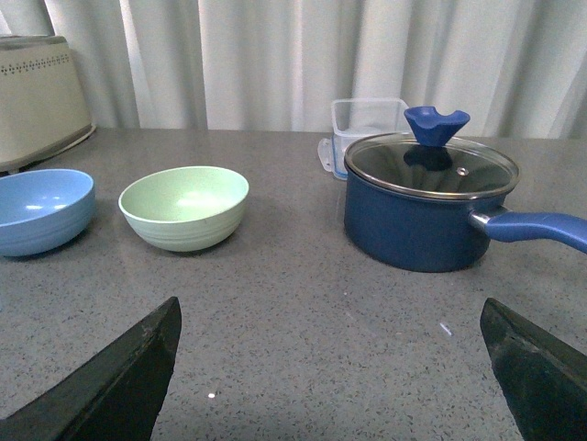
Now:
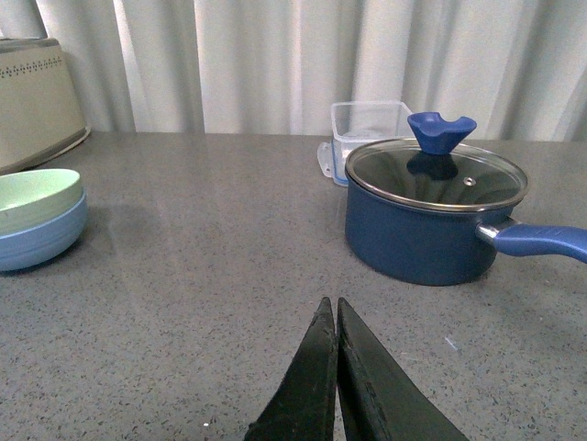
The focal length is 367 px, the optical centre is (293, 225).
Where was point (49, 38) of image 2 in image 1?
[56, 35]
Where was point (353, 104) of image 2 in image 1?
[353, 101]
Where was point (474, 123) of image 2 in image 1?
[468, 116]
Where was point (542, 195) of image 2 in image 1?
[536, 189]
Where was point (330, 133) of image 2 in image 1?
[331, 130]
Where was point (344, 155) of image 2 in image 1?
[343, 149]
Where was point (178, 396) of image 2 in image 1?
[185, 371]
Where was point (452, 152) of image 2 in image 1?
[447, 146]
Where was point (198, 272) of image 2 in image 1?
[203, 259]
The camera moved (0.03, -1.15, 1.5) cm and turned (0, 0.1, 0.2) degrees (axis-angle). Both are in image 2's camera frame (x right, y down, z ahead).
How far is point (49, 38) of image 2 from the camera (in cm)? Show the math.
Same point in image 1: (56, 35)
Lens distortion: small
Without the rotation = (56, 35) rotated by (0, -0.1, -0.2) degrees = (54, 36)
Parallax in x = 54 - 49 = 5 px, too small to triangulate
Depth by eye ≈ 66.3 cm
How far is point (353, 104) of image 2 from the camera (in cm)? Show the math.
Same point in image 1: (353, 101)
Lens distortion: small
Without the rotation = (353, 101) rotated by (0, -0.1, -0.2) degrees = (352, 101)
Parallax in y = 101 - 104 = -3 px, too small to triangulate
Depth by eye ≈ 68.1 cm
